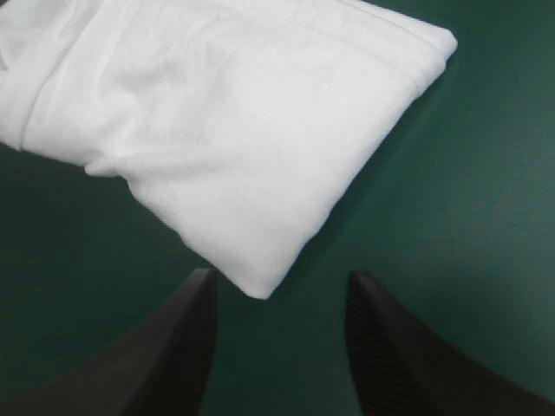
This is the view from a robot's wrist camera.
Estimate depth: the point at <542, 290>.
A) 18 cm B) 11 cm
A)
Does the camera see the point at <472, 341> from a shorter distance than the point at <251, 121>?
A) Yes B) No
A)
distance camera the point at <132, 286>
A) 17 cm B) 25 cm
B)
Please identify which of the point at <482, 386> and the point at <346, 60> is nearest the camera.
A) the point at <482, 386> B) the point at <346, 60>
A)
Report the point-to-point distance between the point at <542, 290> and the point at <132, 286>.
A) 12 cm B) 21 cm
B)
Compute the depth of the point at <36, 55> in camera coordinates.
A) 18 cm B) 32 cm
B)
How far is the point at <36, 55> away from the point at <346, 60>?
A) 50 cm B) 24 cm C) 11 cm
B)
